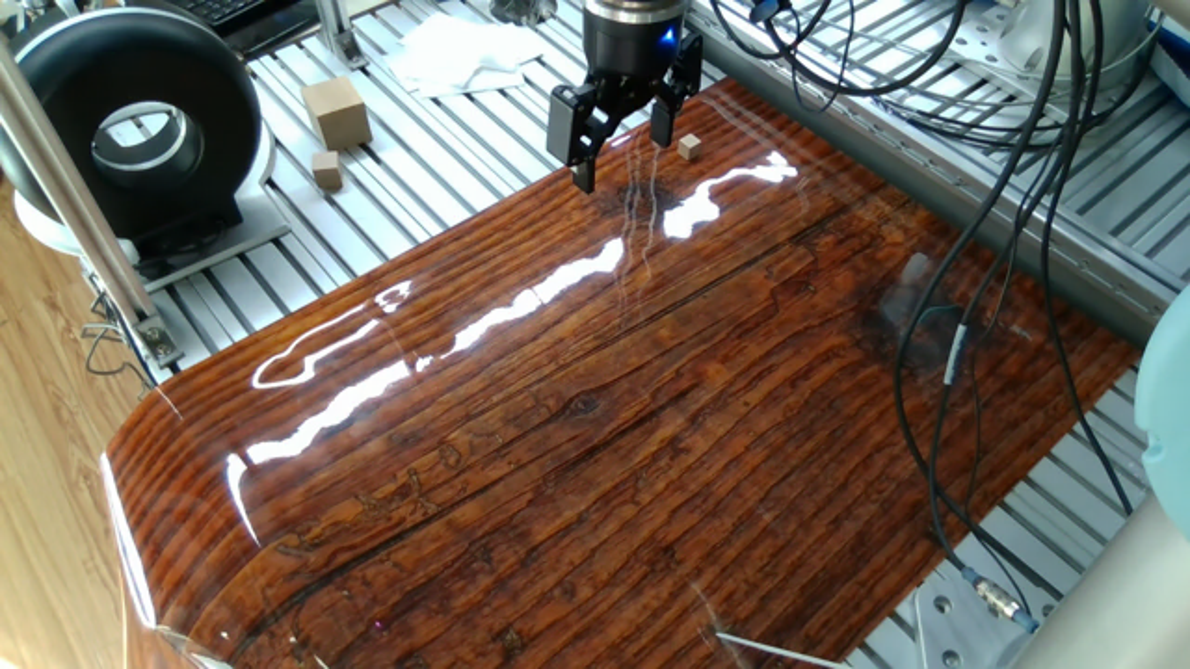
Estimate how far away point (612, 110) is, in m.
0.67
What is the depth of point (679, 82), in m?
0.73
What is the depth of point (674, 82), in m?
0.73
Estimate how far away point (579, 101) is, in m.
0.64
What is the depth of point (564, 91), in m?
0.64
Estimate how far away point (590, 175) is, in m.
0.71
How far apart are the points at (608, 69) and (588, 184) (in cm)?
10.8
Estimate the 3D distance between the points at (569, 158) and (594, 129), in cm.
3.1
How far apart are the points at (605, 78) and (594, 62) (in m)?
0.01
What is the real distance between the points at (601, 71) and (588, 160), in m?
0.08
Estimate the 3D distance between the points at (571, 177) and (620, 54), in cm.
12.3
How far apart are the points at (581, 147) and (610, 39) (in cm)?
9.4
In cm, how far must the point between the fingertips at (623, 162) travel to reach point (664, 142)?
4.3
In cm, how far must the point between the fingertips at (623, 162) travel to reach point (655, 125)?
4.6
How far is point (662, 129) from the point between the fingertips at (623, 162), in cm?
4.6
